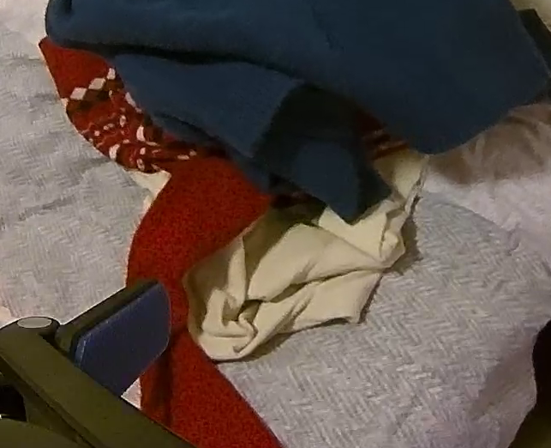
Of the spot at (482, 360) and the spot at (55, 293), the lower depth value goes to the spot at (482, 360).
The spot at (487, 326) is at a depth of 20.2 in.
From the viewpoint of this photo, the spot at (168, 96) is 21.0 in away.
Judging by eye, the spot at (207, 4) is 20.4 in from the camera.
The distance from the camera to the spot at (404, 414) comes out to 18.5 in.
